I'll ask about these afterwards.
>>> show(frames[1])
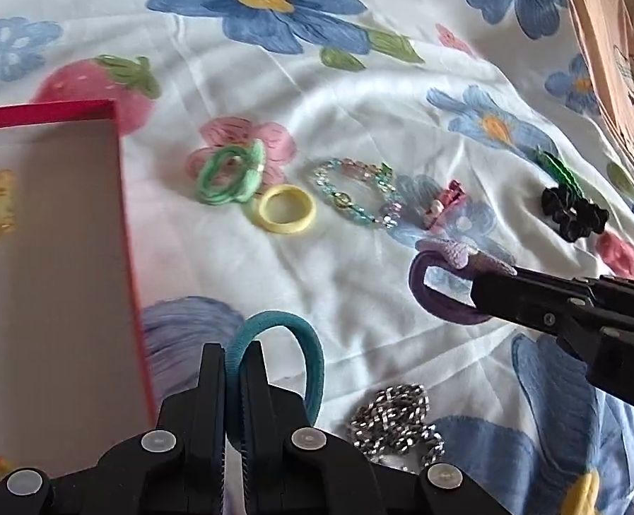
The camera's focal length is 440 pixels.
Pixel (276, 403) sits 9.5 cm from the camera.
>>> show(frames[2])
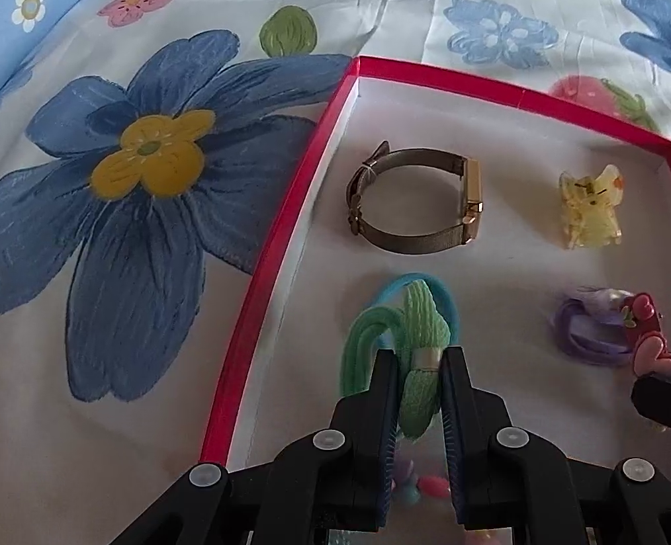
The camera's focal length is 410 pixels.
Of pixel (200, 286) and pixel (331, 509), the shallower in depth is pixel (331, 509).
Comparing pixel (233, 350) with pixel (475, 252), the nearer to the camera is pixel (233, 350).
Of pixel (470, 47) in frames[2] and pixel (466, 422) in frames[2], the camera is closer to pixel (466, 422) in frames[2].
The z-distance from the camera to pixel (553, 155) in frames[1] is 46.4 cm.
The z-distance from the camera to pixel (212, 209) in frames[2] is 19.4 cm.
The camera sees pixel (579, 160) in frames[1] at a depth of 48.2 cm.
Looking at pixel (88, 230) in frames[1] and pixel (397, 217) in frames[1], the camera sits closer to pixel (88, 230) in frames[1].
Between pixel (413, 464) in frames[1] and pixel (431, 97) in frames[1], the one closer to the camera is pixel (413, 464) in frames[1].
